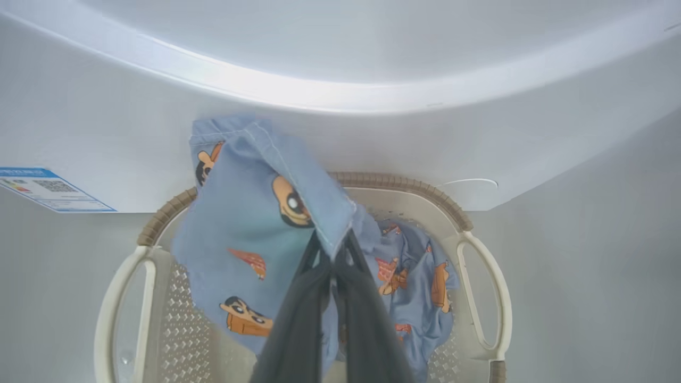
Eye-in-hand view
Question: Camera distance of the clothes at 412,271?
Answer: 0.244m

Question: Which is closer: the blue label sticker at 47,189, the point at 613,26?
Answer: The point at 613,26

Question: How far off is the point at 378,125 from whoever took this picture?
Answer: 0.185m

